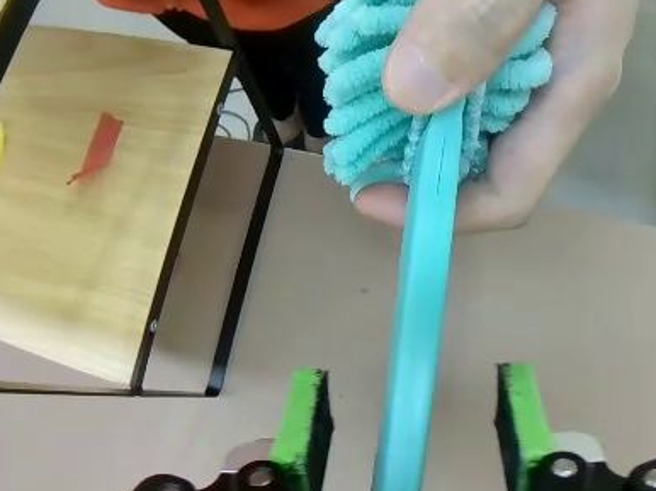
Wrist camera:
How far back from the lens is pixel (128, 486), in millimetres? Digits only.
454
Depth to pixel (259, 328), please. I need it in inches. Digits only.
18.5
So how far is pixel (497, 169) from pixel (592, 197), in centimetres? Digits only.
134.1
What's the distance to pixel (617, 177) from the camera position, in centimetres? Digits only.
136.9
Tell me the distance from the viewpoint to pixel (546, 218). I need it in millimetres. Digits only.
467
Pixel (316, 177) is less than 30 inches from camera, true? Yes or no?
Yes
